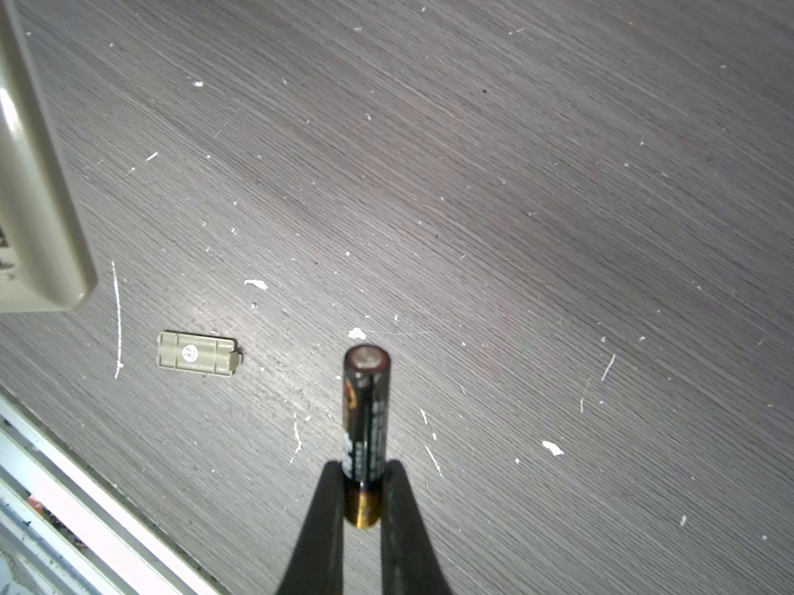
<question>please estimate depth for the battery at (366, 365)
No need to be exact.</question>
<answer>around 0.08 m</answer>
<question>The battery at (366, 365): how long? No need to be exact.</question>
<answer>around 0.04 m</answer>
